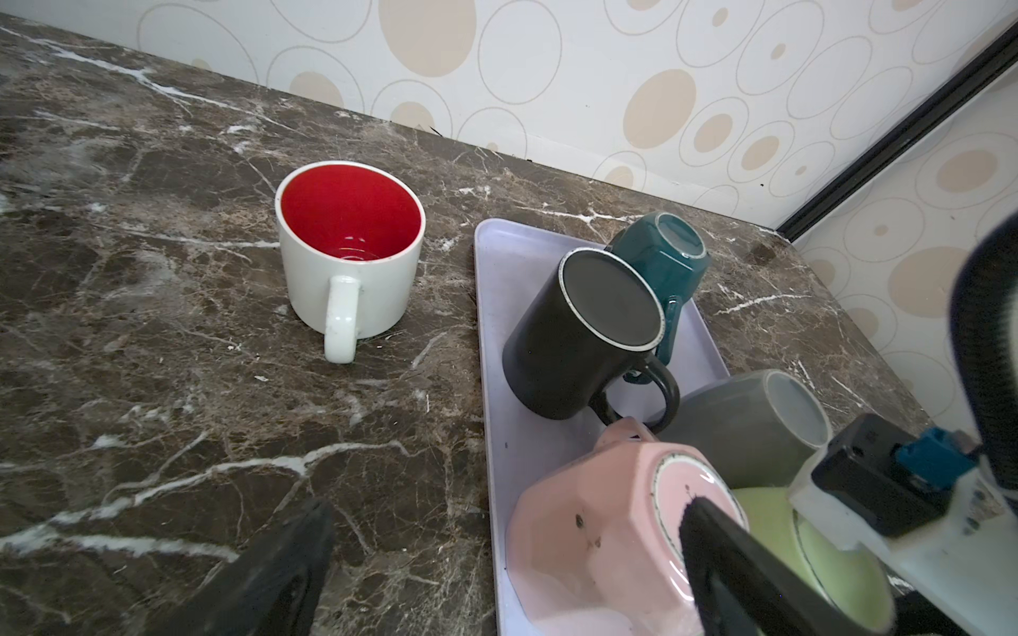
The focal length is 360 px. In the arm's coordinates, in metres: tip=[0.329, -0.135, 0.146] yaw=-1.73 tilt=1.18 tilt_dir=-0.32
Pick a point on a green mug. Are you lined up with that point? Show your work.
Green mug: pixel (659, 244)
Going straight down, the gripper lands at: (409, 581)
Gap right in the picture ≈ 0.132 m
Gap up in the picture ≈ 0.185 m
Picture right, in the arm's axes = (cos(yaw), sin(yaw)) = (cos(-1.73), sin(-1.73)) = (-0.159, -0.987)
Picture up, in the arm's axes = (-sin(yaw), cos(yaw)) = (0.987, -0.159)
Move = gap right × picture right + gap up × picture up = 0.132 × (-0.159, -0.987) + 0.185 × (0.987, -0.159) = (0.162, -0.160) m
Goal = tip + move = (0.329, -0.135) + (0.162, -0.160) = (0.491, -0.295) m
Distance to move = √(0.162² + (-0.160)²) = 0.228 m
Lined up (within 0.02 m)? 0.228 ≥ 0.02, so no
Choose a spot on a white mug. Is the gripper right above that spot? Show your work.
White mug: pixel (348, 210)
Going straight down, the gripper lands at: (409, 581)
Gap right in the picture ≈ -0.085 m
Gap up in the picture ≈ 0.200 m
Picture right, in the arm's axes = (cos(yaw), sin(yaw)) = (cos(-1.73), sin(-1.73)) = (-0.159, -0.987)
Picture up, in the arm's axes = (-sin(yaw), cos(yaw)) = (0.987, -0.159)
Move = gap right × picture right + gap up × picture up = -0.085 × (-0.159, -0.987) + 0.200 × (0.987, -0.159) = (0.211, 0.052) m
Goal = tip + move = (0.329, -0.135) + (0.211, 0.052) = (0.540, -0.083) m
Distance to move = √(0.211² + 0.052²) = 0.217 m
Lined up (within 0.02 m)? 0.217 ≥ 0.02, so no
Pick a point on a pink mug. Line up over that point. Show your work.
Pink mug: pixel (591, 539)
Going straight down, the gripper lands at: (409, 581)
Gap right in the picture ≈ 0.058 m
Gap up in the picture ≈ 0.007 m
Picture right, in the arm's axes = (cos(yaw), sin(yaw)) = (cos(-1.73), sin(-1.73)) = (-0.159, -0.987)
Picture up, in the arm's axes = (-sin(yaw), cos(yaw)) = (0.987, -0.159)
Move = gap right × picture right + gap up × picture up = 0.058 × (-0.159, -0.987) + 0.007 × (0.987, -0.159) = (-0.002, -0.058) m
Goal = tip + move = (0.329, -0.135) + (-0.002, -0.058) = (0.327, -0.193) m
Distance to move = √((-0.002)² + (-0.058)²) = 0.058 m
Already lined up (within 0.02 m)? 0.058 ≥ 0.02, so no
